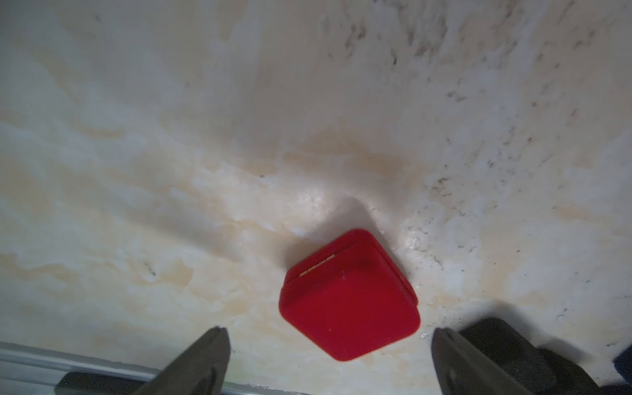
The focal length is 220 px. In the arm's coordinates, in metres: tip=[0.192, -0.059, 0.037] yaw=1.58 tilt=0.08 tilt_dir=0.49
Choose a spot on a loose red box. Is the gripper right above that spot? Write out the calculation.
Loose red box: pixel (349, 297)
Where the gripper would land: (322, 312)
Error right in the picture ≈ 0.012 m
Error up in the picture ≈ 0.010 m
Picture right, in the arm's axes = (cos(yaw), sin(yaw)) = (cos(1.58), sin(1.58)) = (-0.009, 1.000)
Picture up, in the arm's axes = (-sin(yaw), cos(yaw)) = (-1.000, -0.009)
Move = error right * picture right + error up * picture up = 0.012 * (-0.009, 1.000) + 0.010 * (-1.000, -0.009) = (-0.010, 0.012) m
Target = tip + move = (0.192, -0.059) + (-0.010, 0.012) = (0.182, -0.047) m
Distance to move = sqrt((-0.010)^2 + 0.012^2) = 0.016 m
Lined up (within 0.02 m)? 0.016 < 0.02, so yes
